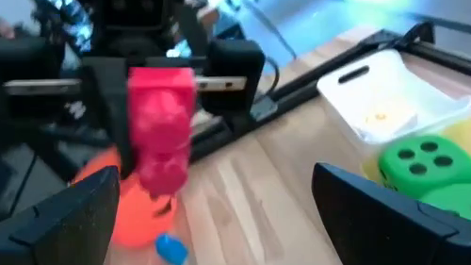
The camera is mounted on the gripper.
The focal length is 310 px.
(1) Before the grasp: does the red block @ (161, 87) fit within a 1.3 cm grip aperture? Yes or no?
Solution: No
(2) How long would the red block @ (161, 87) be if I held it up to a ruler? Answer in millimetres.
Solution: 68 mm
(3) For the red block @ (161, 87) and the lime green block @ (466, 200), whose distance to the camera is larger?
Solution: The lime green block
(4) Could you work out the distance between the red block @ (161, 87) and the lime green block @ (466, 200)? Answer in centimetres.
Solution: 32.4 cm
